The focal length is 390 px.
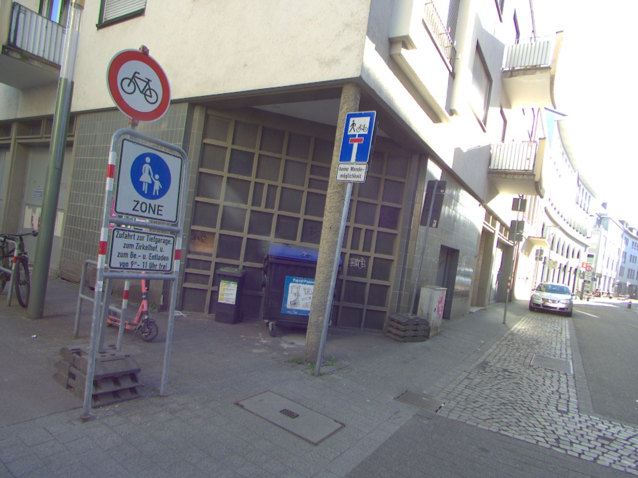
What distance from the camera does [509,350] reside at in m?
8.33

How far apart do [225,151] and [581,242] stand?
67240 mm

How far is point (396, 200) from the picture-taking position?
790 centimetres

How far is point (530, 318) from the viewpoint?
15263 mm

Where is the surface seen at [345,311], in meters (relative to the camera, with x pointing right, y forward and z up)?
(0.51, 7.72, -1.38)

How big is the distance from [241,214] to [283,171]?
1093mm

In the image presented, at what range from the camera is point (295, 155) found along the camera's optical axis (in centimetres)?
745

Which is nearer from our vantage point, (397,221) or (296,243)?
(296,243)

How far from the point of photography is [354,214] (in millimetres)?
7618

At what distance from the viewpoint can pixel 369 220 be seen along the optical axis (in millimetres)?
7800

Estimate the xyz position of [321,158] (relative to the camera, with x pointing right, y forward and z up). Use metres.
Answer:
(0.06, 7.56, 1.47)

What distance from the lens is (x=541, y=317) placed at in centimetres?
1612

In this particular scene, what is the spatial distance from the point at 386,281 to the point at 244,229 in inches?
117

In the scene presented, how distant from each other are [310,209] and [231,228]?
1519 millimetres

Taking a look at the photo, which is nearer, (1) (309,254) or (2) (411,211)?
(1) (309,254)

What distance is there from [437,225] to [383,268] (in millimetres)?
1325

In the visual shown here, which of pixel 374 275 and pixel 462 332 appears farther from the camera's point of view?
pixel 462 332

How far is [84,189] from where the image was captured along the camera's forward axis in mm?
8620

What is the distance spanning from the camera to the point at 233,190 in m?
7.18

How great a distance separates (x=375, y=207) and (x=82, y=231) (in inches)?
249

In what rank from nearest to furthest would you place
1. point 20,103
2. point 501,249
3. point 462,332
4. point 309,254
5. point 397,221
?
1. point 309,254
2. point 397,221
3. point 462,332
4. point 20,103
5. point 501,249

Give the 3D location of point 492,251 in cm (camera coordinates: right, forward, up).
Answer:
(695, 1576, -48)

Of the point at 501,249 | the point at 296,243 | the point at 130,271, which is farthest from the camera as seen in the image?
the point at 501,249
